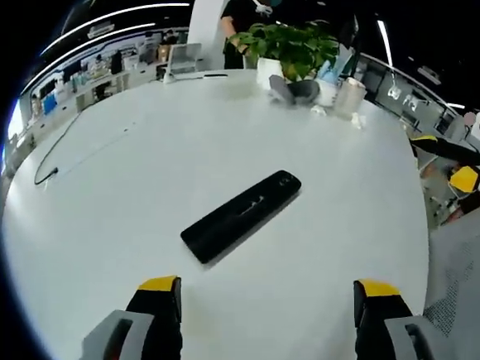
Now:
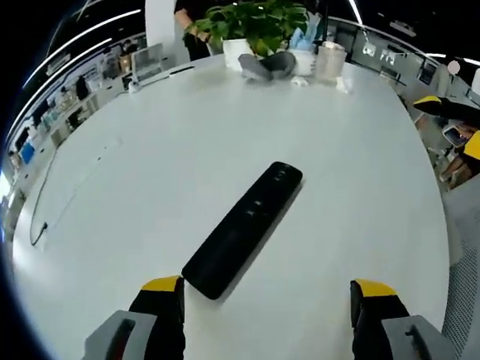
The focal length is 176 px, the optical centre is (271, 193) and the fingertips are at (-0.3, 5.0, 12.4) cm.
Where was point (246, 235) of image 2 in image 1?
[243, 219]
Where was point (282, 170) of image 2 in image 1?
[286, 178]
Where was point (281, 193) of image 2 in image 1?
[281, 195]
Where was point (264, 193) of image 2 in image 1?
[267, 191]
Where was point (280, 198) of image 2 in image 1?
[279, 199]
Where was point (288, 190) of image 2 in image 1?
[286, 195]
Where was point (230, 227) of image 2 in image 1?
[231, 209]
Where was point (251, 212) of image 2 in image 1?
[253, 202]
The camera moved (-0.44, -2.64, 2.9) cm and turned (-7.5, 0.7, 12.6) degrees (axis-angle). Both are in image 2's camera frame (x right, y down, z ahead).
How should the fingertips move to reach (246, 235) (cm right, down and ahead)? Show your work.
Same point in image 1: (243, 219)
Lens distortion: small
Without the rotation = (243, 219) rotated by (7.5, -0.7, -12.6) degrees = (245, 202)
Shift in y = 202 − 235 = -33 px
Pixels from centre = 202 − 193 = 9 px
Depth = (focal length × move down − pixels from centre × move ahead) ÷ shift = (176 × (-2.64) − 9 × 2.9) ÷ (-33) = (-464.64 − 26.1) ÷ (-33) = -490.74 ÷ (-33) = 14.9 cm
Right of the camera ≈ -2.2 cm
Down from the camera ≈ 3.7 cm
Offset = (right, down, depth) − fingertips = (-2.2, 3.7, 14.9) − (-0.3, 5.0, 12.4) = (-1.9, -1.3, 2.5) cm
If I closed now, would that point be between the fingertips? no
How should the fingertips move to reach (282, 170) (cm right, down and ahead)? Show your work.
Same point in image 1: (286, 178)
Lens distortion: small
Without the rotation = (286, 178) rotated by (7.5, -0.7, -12.6) degrees = (278, 152)
Shift in y = 152 − 170 = -18 px
Pixels from centre = 152 − 193 = -41 px
Depth = (focal length × move down − pixels from centre × move ahead) ÷ shift = (176 × (-2.64) − (-41) × 2.9) ÷ (-18) = (-464.64 − (-118.9)) ÷ (-18) = -345.74 ÷ (-18) = 19.2 cm
Right of the camera = (x − centre x) × depth ÷ focal length = (282 − 271) × 19.2 ÷ 176 = 1.2 cm
Down from the camera = (y − centre y) × depth ÷ focal length = (170 − 193) × 19.2 ÷ 176 = -2.5 cm
Offset = (right, down, depth) − fingertips = (1.2, -2.5, 19.2) − (-0.3, 5.0, 12.4) = (1.5, -7.5, 6.8) cm
If I closed now, would that point be between the fingertips? no
